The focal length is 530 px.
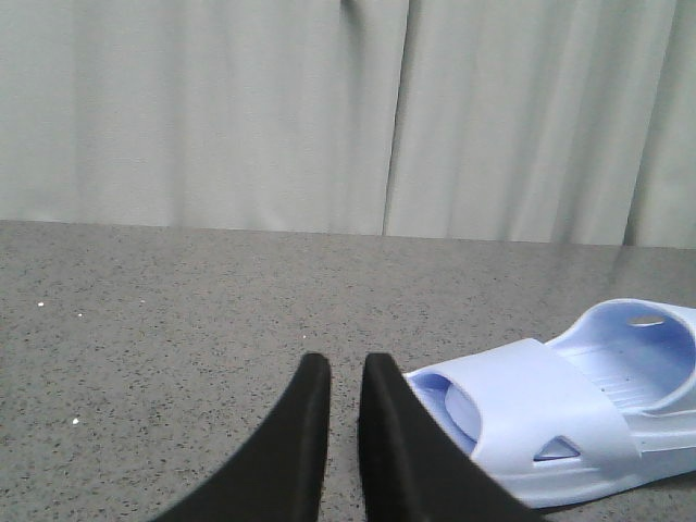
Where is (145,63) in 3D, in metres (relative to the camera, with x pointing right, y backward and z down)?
(-0.203, -0.538, -0.175)

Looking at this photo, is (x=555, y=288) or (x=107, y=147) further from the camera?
(x=555, y=288)

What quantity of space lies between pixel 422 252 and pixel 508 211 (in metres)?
0.169

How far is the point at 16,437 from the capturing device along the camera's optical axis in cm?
28.3

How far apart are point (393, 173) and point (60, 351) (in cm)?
41.5

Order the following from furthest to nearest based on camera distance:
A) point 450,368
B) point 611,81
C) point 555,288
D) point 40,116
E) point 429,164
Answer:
1. point 611,81
2. point 429,164
3. point 555,288
4. point 40,116
5. point 450,368

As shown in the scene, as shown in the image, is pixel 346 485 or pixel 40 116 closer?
pixel 346 485

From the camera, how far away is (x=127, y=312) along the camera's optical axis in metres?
0.418

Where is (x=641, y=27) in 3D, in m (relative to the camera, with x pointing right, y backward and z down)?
(0.376, -0.696, -0.272)

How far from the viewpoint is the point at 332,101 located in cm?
61.1

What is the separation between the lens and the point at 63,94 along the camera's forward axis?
522mm

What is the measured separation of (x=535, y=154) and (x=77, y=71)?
54.2 centimetres

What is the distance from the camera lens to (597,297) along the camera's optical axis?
591 mm

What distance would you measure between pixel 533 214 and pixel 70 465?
0.629 meters

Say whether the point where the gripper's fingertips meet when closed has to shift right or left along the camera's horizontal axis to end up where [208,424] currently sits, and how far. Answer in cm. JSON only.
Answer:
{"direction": "left", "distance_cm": 8.1}

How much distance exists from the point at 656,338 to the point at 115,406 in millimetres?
346

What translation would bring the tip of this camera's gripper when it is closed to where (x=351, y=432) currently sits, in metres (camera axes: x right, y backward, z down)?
(0.002, -0.207, 0.083)

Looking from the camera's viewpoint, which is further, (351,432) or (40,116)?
(40,116)

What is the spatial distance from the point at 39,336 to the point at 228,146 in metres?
0.294

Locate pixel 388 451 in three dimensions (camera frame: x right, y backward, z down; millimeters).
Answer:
(6, -78, 31)

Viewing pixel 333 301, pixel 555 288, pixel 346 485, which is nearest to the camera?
pixel 346 485

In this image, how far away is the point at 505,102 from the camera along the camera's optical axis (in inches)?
27.27

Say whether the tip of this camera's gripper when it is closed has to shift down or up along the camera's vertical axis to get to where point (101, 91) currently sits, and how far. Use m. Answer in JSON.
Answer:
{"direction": "up", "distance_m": 0.178}

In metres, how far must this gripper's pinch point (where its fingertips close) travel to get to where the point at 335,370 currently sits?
0.274

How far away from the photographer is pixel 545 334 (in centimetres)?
48.7

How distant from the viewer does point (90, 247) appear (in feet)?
1.712

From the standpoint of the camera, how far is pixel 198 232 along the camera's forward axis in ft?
1.971
